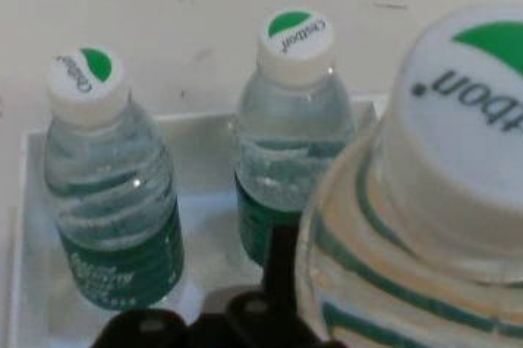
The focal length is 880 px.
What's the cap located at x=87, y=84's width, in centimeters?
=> 2.9
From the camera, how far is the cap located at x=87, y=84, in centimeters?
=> 35.0
